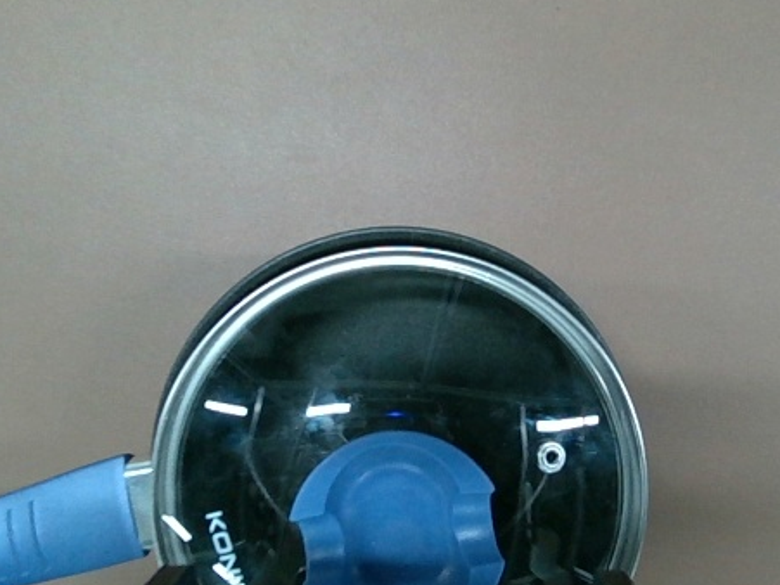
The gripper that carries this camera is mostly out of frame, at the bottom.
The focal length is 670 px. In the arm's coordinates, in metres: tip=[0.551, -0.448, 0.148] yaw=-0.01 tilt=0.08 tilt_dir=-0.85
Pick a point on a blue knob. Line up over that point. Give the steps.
Blue knob: at (393, 514)
Where the gripper would land: (398, 531)
Error right in the picture ≈ -0.001 m
Error up in the picture ≈ 0.005 m
Picture right, in the arm's axes = (cos(yaw), sin(yaw)) = (cos(-0.01), sin(-0.01)) = (1.000, -0.010)
Picture up, in the arm's axes = (-sin(yaw), cos(yaw)) = (0.010, 1.000)
Move = error right × picture right + error up × picture up = -0.001 × (1.000, -0.010) + 0.005 × (0.010, 1.000) = (-0.001, 0.005) m
New position = tip + move = (0.551, -0.448) + (-0.001, 0.005) = (0.550, -0.443) m
Distance to move = √((-0.001)² + 0.005²) = 0.005 m
Lined up to begin with (within 0.02 m)? 0.005 < 0.02, so yes
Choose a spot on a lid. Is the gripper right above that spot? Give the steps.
Lid: at (402, 462)
Where the gripper would land: (398, 531)
Error right in the picture ≈ 0.001 m
Error up in the picture ≈ 0.019 m
Picture right, in the arm's axes = (cos(yaw), sin(yaw)) = (cos(-0.01), sin(-0.01)) = (1.000, -0.010)
Picture up, in the arm's axes = (-sin(yaw), cos(yaw)) = (0.010, 1.000)
Move = error right × picture right + error up × picture up = 0.001 × (1.000, -0.010) + 0.019 × (0.010, 1.000) = (0.001, 0.019) m
New position = tip + move = (0.551, -0.448) + (0.001, 0.019) = (0.552, -0.429) m
Distance to move = √(0.001² + 0.019²) = 0.019 m
Lined up (within 0.02 m)? 0.019 < 0.02, so yes
